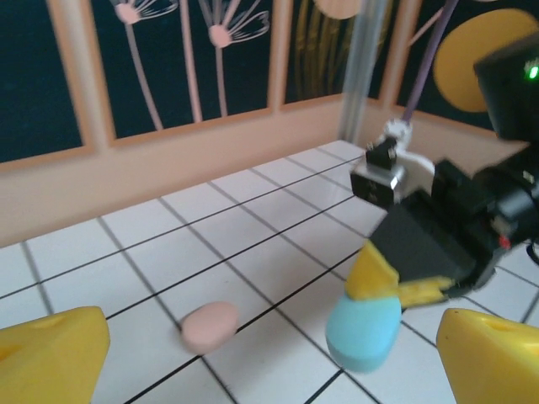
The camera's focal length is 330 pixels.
(1) Would a small pan to the left move the smooth matt teal plastic case at pixel [364, 328] closer to the edge of the picture?
1. yes
2. no
Solution: 1
(2) To make the centring error on the smooth matt teal plastic case at pixel [364, 328] worse, should the camera be rotated left or right?
1. right
2. left
Solution: 2
